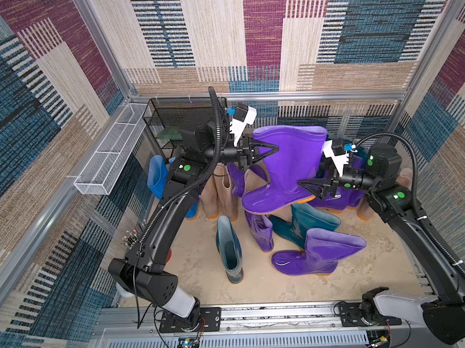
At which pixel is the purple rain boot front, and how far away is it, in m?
(331, 244), 0.642 m
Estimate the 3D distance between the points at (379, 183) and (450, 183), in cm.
47.5
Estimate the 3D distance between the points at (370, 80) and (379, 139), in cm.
36.6
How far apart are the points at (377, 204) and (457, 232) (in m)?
0.498
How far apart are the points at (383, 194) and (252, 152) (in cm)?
31.6
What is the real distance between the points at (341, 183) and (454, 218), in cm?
51.9
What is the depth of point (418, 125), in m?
0.922
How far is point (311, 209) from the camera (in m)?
0.722
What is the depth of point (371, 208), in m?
0.520
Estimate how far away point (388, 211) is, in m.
0.490
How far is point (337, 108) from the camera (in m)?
1.046
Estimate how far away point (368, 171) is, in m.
0.527
